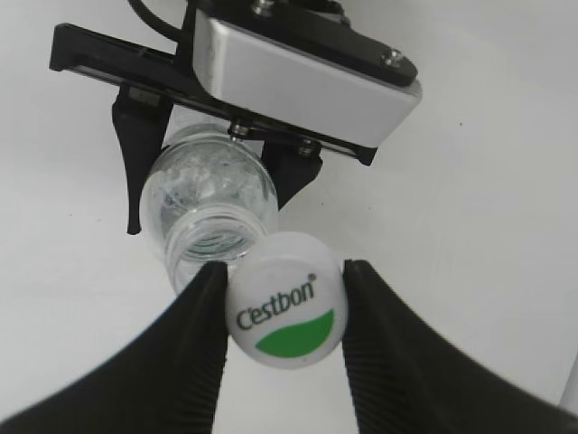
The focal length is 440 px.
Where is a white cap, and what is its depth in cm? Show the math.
Pixel: (285, 294)
Edges: (286, 232), (286, 368)
Size in the image = 368 − 232 = 136 px
Real size ≈ 3.1 cm
Depth = focal length × real size ÷ size in the image = 440 × 3.1 ÷ 136 = 10.0 cm
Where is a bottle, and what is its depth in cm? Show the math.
Pixel: (209, 184)
Edges: (145, 234), (265, 168)
Size in the image = √((265 − 145)² + (234 − 168)²) = 137 px
Real size ≈ 5.5 cm
Depth = focal length × real size ÷ size in the image = 440 × 5.5 ÷ 137 = 17.7 cm
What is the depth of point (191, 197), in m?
0.163
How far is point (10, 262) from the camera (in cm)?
27.6
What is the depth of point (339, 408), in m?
0.334
